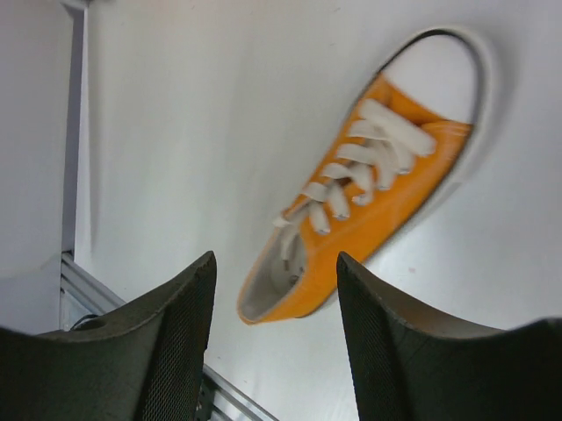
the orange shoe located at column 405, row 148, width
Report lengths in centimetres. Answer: 7.7 cm
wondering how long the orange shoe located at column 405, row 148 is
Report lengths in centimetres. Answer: I'd say 22.6 cm.
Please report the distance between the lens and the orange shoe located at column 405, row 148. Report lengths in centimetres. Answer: Roughly 20.8 cm from the viewpoint.
